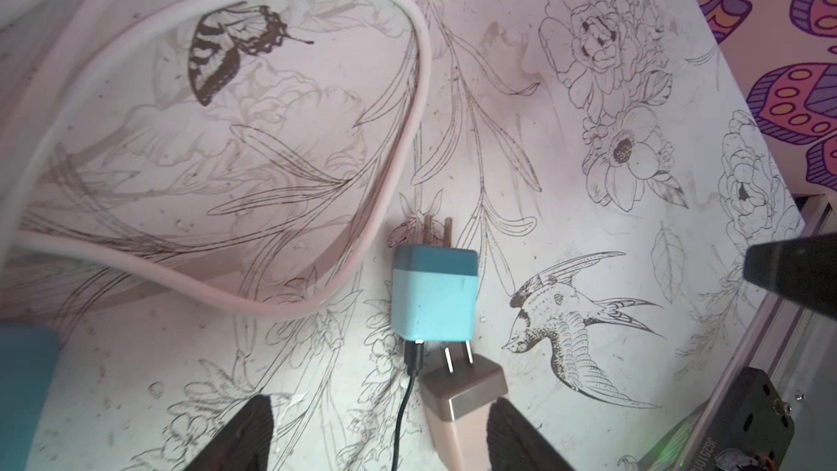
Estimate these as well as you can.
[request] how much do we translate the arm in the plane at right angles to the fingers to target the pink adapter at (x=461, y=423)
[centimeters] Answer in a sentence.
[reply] The offset is 3.9 cm to the right and 5.8 cm down.
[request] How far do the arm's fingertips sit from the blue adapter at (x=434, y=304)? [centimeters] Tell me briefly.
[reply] 6.7 cm, roughly.
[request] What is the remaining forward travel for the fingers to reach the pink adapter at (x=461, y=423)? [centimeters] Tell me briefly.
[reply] 3.6 cm.
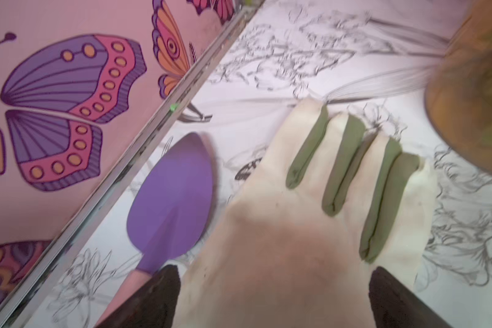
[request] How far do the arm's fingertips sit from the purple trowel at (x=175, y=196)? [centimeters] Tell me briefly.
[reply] 11.6 cm, roughly.
